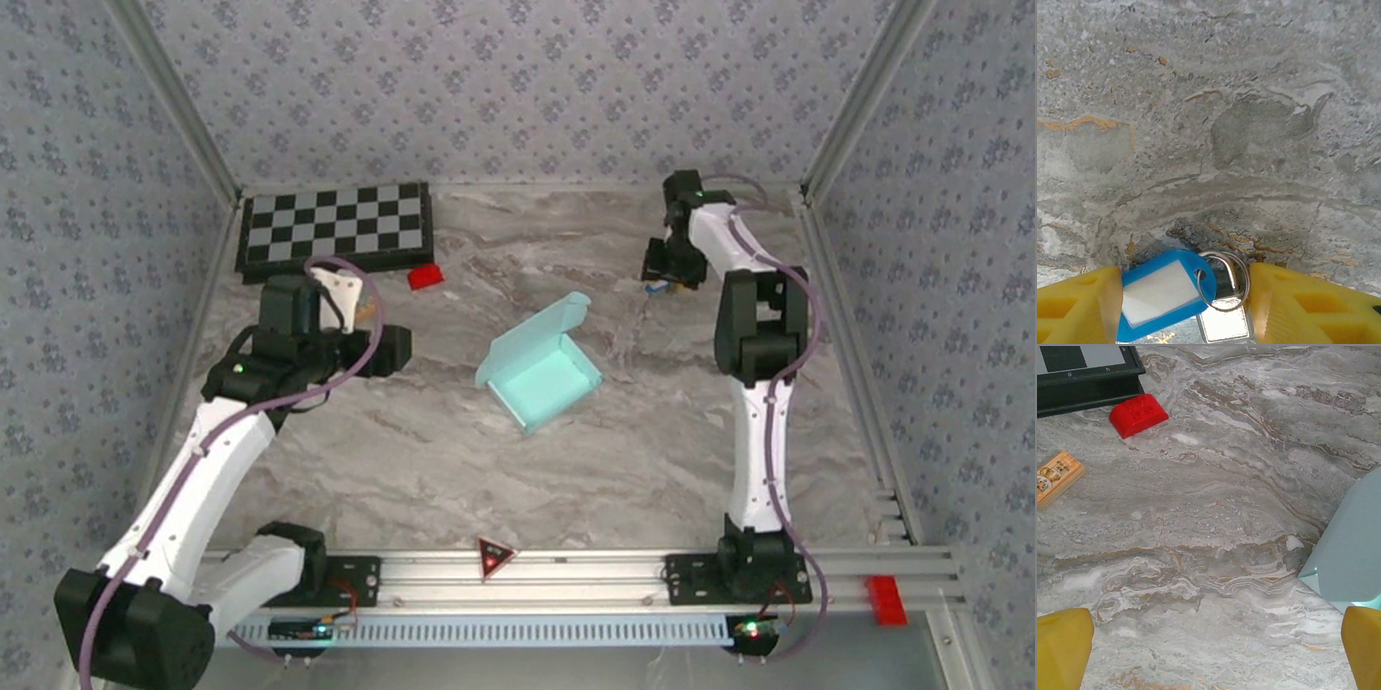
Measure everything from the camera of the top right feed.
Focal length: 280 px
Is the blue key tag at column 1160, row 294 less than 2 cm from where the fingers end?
yes
